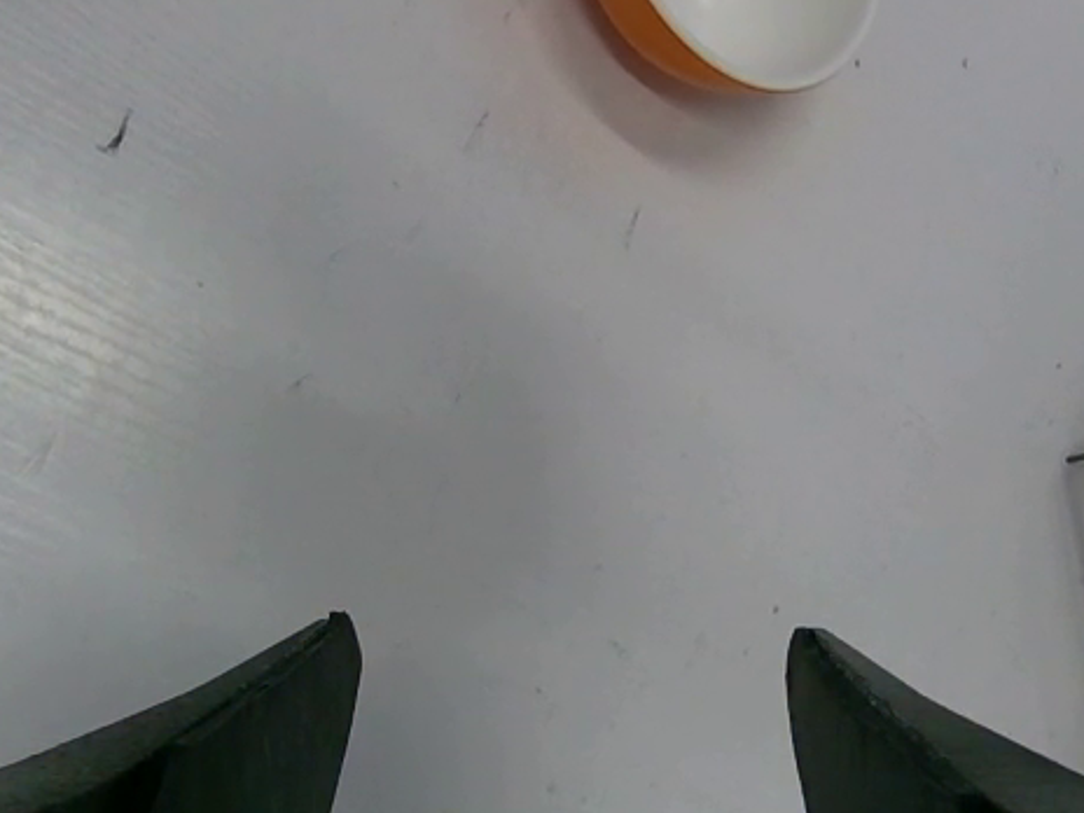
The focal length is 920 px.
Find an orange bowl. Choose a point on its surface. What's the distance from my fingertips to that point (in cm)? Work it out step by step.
Where the fingertips would meet: pixel (569, 642), depth ≈ 14.9 cm
Orange bowl: pixel (720, 26), depth ≈ 34.1 cm
Forward = object depth − fingertip depth = 34.1 − 14.9 = 19.2 cm
Right of the fingertips ≈ 4.9 cm
Down from the fingertips ≈ -20.8 cm
Distance = √(forward² + right² + down²) = √(19.2² + 4.9² + (-20.8)²) = 28.7 cm
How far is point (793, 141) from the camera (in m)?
0.367
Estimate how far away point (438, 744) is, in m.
0.301
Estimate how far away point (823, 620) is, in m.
0.390
